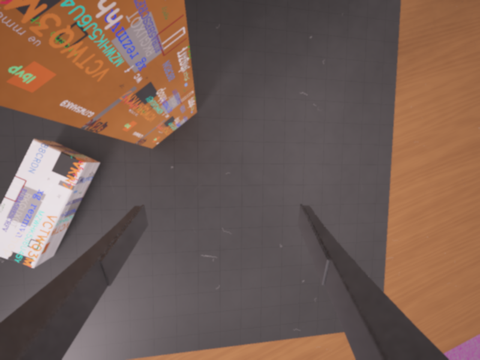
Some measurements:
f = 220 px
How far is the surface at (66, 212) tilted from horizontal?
Around 90 degrees

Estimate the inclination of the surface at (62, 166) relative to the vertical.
Around 90 degrees

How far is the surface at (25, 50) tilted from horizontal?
Around 90 degrees

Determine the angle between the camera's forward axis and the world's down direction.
Around 10 degrees

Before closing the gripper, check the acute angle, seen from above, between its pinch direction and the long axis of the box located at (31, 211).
Around 63 degrees

